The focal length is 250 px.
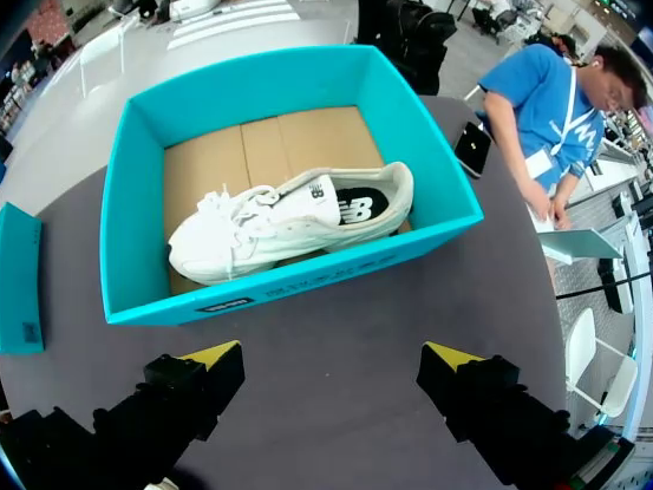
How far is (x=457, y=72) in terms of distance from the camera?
1.775m

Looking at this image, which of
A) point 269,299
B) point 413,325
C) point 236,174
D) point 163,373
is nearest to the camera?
point 163,373

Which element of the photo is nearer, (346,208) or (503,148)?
(346,208)

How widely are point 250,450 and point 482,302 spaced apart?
409 millimetres

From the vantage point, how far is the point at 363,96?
0.370m

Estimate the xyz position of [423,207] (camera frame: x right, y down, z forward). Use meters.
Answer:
(0.127, -0.051, 0.308)

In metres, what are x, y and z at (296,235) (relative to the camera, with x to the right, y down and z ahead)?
(-0.026, -0.009, 0.223)

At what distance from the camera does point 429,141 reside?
0.255m

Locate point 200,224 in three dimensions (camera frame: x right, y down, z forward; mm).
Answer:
(-136, -23, 244)

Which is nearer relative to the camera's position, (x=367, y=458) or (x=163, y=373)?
(x=163, y=373)

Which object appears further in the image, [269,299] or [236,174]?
[236,174]

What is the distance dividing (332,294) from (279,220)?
0.426 feet

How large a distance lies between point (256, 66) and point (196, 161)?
17.3cm

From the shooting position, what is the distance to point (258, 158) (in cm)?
35.4

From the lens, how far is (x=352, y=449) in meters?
0.254

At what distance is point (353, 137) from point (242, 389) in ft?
1.342

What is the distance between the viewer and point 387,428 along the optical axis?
26.7 centimetres

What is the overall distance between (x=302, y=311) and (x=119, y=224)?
0.244 meters

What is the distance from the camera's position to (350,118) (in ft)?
1.298

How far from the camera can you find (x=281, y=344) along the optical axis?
291 mm

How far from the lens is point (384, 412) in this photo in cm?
27.4

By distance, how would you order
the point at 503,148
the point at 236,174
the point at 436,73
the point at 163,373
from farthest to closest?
the point at 436,73
the point at 503,148
the point at 236,174
the point at 163,373

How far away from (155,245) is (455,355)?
1.117 feet
